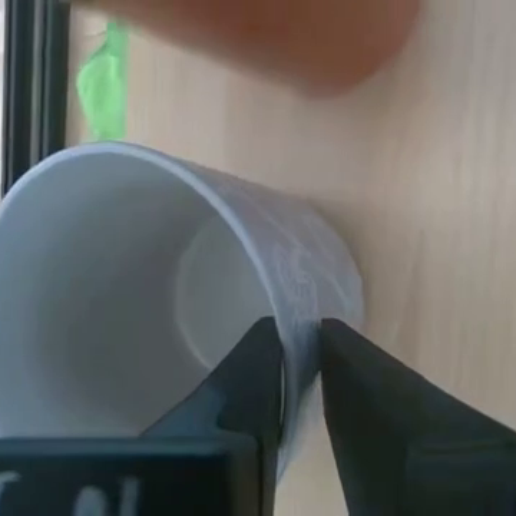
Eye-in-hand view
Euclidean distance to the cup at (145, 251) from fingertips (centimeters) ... 7.6
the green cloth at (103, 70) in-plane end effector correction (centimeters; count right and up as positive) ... [-16.2, 6.9]
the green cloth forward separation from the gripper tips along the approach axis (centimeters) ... 37.7
